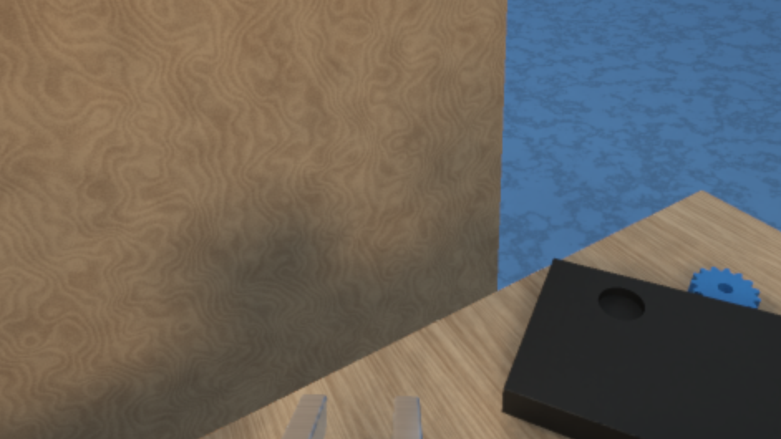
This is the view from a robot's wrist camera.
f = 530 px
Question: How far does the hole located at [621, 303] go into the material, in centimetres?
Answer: 0.7

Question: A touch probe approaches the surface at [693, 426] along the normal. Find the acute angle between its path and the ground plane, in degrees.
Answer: 90

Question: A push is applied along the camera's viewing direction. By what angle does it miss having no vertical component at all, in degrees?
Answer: 38

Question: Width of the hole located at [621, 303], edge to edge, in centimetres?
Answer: 2.8

